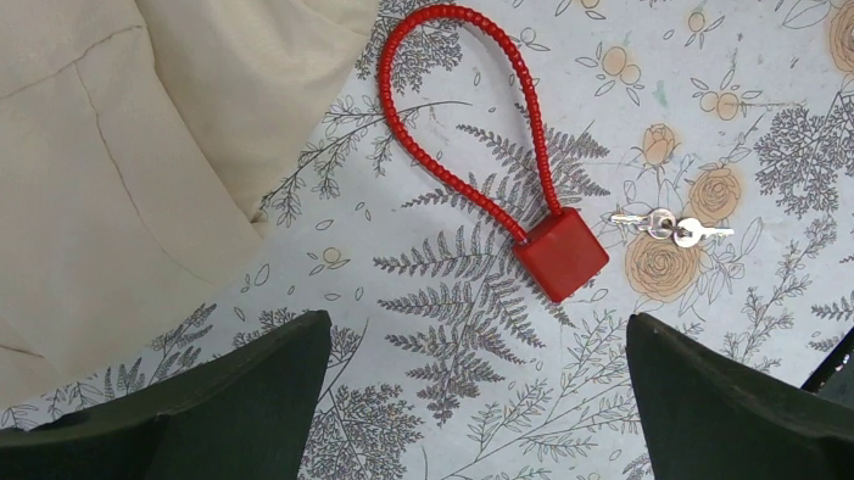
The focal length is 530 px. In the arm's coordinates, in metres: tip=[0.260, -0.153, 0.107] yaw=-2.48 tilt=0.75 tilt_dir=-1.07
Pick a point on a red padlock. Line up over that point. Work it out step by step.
Red padlock: pixel (561, 252)
Where the gripper would land: (450, 267)
Error right in the picture ≈ 0.047 m
Error up in the picture ≈ 0.009 m
Picture right, in the arm's axes = (cos(yaw), sin(yaw)) = (cos(-2.48), sin(-2.48)) = (-0.789, -0.614)
Picture up, in the arm's axes = (-sin(yaw), cos(yaw)) = (0.614, -0.789)
Move = error right × picture right + error up × picture up = 0.047 × (-0.789, -0.614) + 0.009 × (0.614, -0.789) = (-0.032, -0.036) m
New position = tip + move = (0.260, -0.153) + (-0.032, -0.036) = (0.228, -0.189) m
Distance to move = √((-0.032)² + (-0.036)²) = 0.048 m
Lined up before moving (within 0.02 m)? 0.048 ≥ 0.02, so no
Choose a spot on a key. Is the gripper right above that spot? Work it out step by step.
Key: pixel (690, 232)
Where the gripper would land: (450, 267)
Error right in the picture ≈ 0.117 m
Error up in the picture ≈ 0.015 m
Picture right, in the arm's axes = (cos(yaw), sin(yaw)) = (cos(-2.48), sin(-2.48)) = (-0.789, -0.614)
Picture up, in the arm's axes = (-sin(yaw), cos(yaw)) = (0.614, -0.789)
Move = error right × picture right + error up × picture up = 0.117 × (-0.789, -0.614) + 0.015 × (0.614, -0.789) = (-0.083, -0.084) m
New position = tip + move = (0.260, -0.153) + (-0.083, -0.084) = (0.177, -0.237) m
Distance to move = √((-0.083)² + (-0.084)²) = 0.118 m
Lined up (within 0.02 m)? 0.118 ≥ 0.02, so no
